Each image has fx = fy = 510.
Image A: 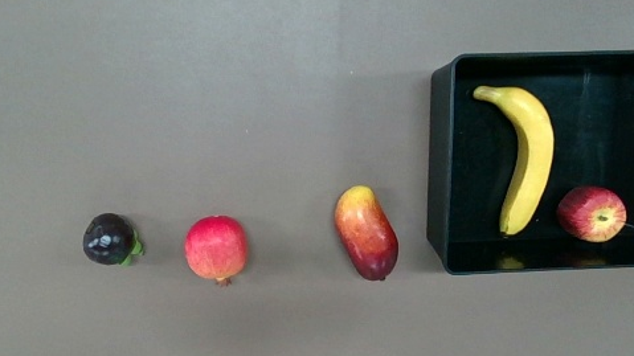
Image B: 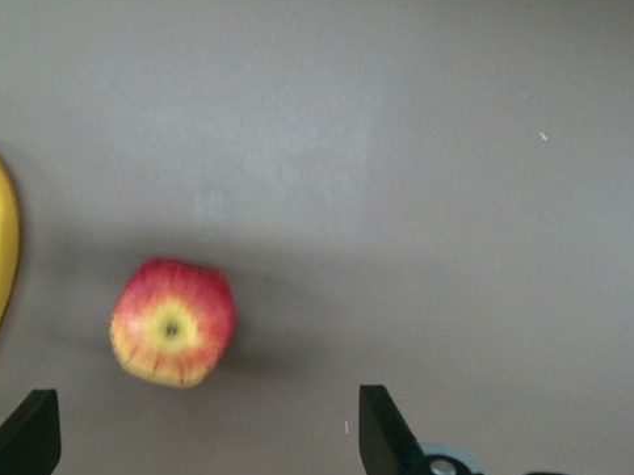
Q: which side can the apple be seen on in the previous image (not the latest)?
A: right
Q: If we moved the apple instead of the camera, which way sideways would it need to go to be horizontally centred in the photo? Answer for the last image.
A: right
